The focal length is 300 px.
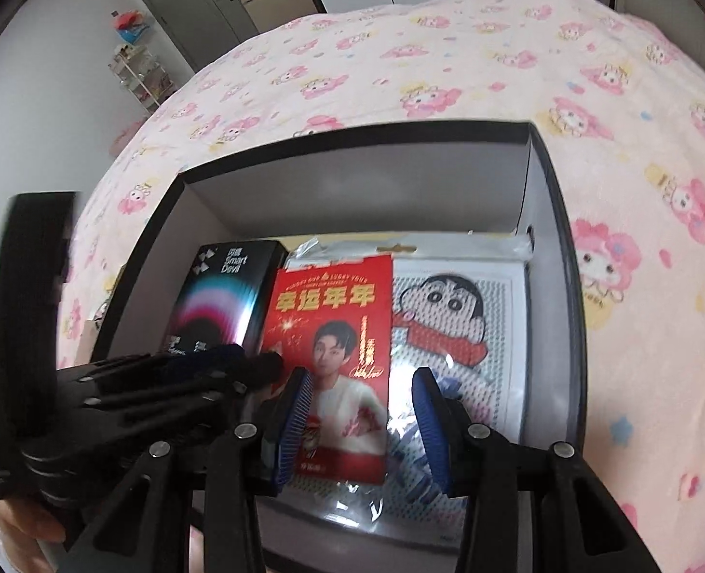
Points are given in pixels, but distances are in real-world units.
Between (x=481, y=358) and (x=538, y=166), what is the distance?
0.371 feet

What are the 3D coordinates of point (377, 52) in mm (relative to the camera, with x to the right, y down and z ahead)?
(44, -449, 440)

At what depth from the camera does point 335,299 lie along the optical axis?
7.53 inches

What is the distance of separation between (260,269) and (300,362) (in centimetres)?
8.8

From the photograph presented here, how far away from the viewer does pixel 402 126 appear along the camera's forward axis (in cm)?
16.3

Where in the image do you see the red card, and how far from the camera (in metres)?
(334, 353), 0.174 metres

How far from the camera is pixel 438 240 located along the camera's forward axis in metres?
0.202

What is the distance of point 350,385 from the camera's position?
0.532 ft

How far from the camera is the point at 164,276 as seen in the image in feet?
0.770

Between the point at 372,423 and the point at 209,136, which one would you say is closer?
the point at 372,423

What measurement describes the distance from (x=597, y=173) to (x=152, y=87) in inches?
107.84

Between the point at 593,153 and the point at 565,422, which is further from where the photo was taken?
the point at 593,153

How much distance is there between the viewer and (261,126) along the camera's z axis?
1.365 feet

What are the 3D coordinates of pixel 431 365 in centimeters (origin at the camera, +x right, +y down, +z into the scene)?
(4.3, 4.3, 15.3)

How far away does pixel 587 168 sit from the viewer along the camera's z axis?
0.658 ft

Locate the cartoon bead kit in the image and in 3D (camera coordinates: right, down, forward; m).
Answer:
(460, 333), at (0.060, 0.026, 0.156)

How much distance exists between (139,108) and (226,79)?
6.209ft

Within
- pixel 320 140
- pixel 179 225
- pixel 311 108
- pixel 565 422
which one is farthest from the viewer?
pixel 311 108

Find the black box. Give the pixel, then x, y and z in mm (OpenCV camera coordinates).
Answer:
(551, 256), at (99, -16, 124)

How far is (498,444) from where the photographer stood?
0.065m
